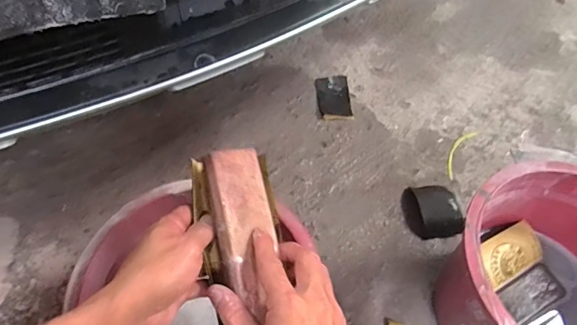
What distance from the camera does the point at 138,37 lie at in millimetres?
461

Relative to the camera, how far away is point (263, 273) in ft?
1.14

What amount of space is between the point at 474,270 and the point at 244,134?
523mm

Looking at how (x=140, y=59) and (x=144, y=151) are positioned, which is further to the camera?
(x=144, y=151)

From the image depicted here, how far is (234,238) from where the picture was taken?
377 millimetres

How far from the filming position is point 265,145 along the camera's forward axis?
86.3cm

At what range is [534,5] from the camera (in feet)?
3.93

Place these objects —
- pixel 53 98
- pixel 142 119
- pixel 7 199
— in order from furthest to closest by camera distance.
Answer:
pixel 142 119 → pixel 7 199 → pixel 53 98

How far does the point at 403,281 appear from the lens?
0.71m

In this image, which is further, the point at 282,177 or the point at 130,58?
the point at 282,177

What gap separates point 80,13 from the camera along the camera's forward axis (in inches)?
11.39

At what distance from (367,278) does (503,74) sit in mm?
626

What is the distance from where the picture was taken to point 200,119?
0.89 metres

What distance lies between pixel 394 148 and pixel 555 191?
313 millimetres

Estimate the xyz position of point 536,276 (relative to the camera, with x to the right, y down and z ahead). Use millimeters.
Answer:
(368, 169, 639)

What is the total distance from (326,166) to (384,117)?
0.19m

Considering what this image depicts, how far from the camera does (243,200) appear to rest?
0.39 metres

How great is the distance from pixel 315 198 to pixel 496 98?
0.50m

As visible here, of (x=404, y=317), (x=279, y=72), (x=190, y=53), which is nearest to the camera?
(x=190, y=53)

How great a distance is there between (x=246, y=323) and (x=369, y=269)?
16.37 inches

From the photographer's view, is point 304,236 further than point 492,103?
No

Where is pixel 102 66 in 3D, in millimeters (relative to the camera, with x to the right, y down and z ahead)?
(-203, -105, 467)

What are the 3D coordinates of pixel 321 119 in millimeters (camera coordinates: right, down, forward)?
(70, -90, 906)
